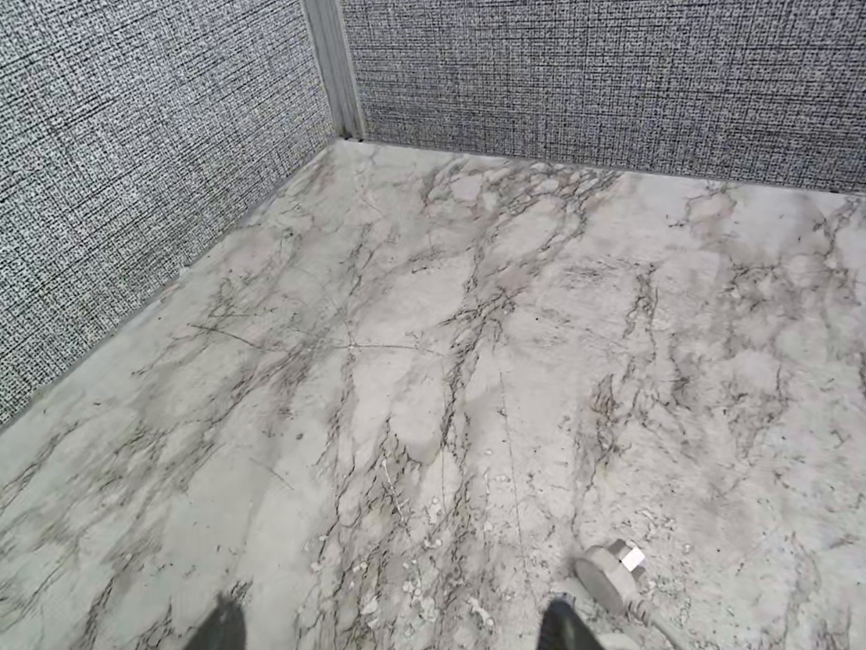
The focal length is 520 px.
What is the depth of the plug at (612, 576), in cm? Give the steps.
Real size ~ 3.7 cm
Edge pixels: (590, 594), (643, 553)
Apparent size = sqrt((643 - 590)**2 + (594 - 553)**2) = 67 px
Depth = focal length * real size / apparent size = 520 * 3.7 / 67 = 28.7 cm
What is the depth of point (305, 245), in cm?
60.9
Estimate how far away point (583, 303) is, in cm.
47.1
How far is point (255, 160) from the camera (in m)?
0.717
